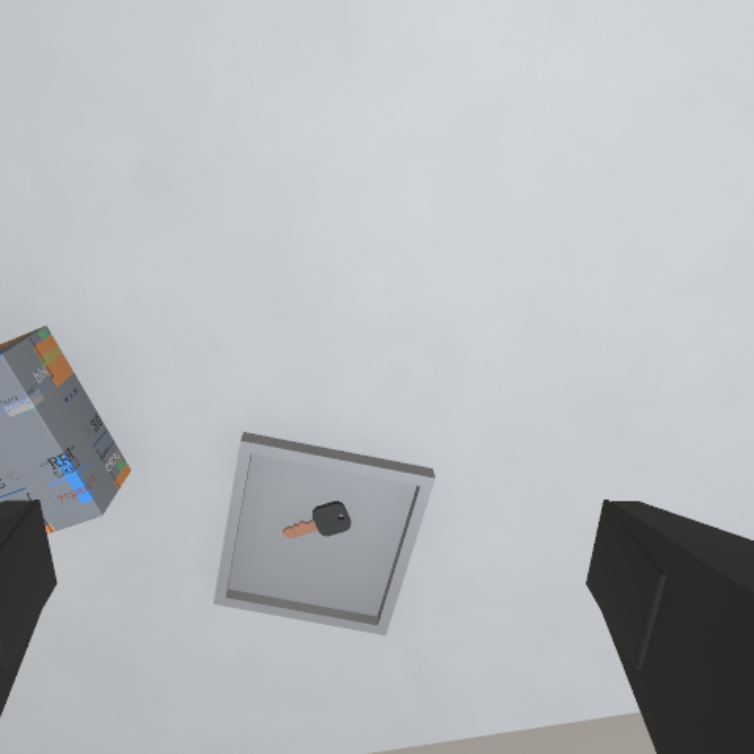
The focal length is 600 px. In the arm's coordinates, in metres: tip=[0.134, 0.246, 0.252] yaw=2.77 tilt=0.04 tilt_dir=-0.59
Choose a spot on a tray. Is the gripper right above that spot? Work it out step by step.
Tray: pixel (316, 563)
Where the gripper would land: (337, 258)
Error right in the image ≈ -0.011 m
Error up in the image ≈ -0.187 m
Image right, in the arm's axes = (cos(yaw), sin(yaw)) = (cos(2.77), sin(2.77)) = (-0.932, 0.363)
Image up, in the arm's axes = (-sin(yaw), cos(yaw)) = (-0.363, -0.932)
Move = error right * image right + error up * image up = -0.011 * (-0.932, 0.363) + (-0.187) * (-0.363, -0.932) = (0.078, 0.170) m
New position = tip + move = (0.134, 0.246) + (0.078, 0.170) = (0.212, 0.416) m
Distance to move = sqrt(0.078^2 + 0.170^2) = 0.187 m
Lined up (within 0.02 m)? 0.187 >= 0.02, so no
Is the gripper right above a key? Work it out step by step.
Key: pixel (322, 522)
Where the gripper would land: (337, 258)
Error right in the image ≈ -0.006 m
Error up in the image ≈ -0.155 m
Image right, in the arm's axes = (cos(yaw), sin(yaw)) = (cos(2.77), sin(2.77)) = (-0.932, 0.363)
Image up, in the arm's axes = (-sin(yaw), cos(yaw)) = (-0.363, -0.932)
Move = error right * image right + error up * image up = -0.006 * (-0.932, 0.363) + (-0.155) * (-0.363, -0.932) = (0.062, 0.142) m
New position = tip + move = (0.134, 0.246) + (0.062, 0.142) = (0.196, 0.388) m
Distance to move = sqrt(0.062^2 + 0.142^2) = 0.155 m
Lined up (within 0.02 m)? 0.155 >= 0.02, so no
